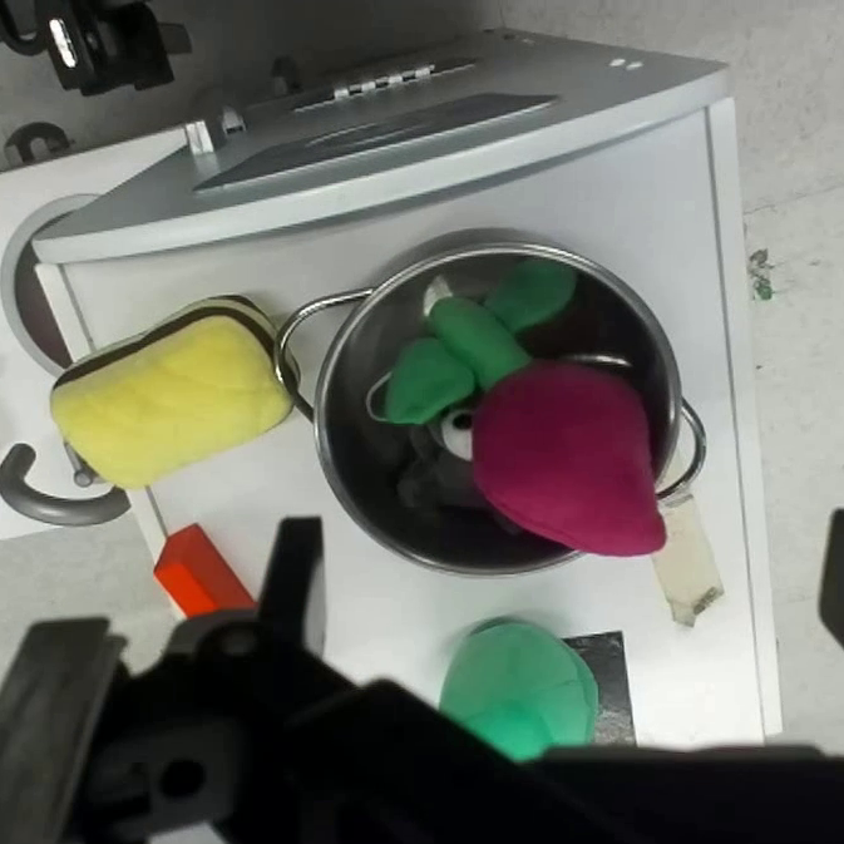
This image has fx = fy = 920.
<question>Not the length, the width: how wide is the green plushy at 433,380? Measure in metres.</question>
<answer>0.03m</answer>
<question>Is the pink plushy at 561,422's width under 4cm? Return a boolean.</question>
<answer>False</answer>
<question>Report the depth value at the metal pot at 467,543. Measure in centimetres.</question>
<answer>34cm</answer>
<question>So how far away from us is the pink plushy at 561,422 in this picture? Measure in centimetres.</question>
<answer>30cm</answer>
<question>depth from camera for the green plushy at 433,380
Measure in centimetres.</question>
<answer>32cm</answer>
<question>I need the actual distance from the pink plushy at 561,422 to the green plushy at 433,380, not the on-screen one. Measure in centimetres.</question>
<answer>5cm</answer>
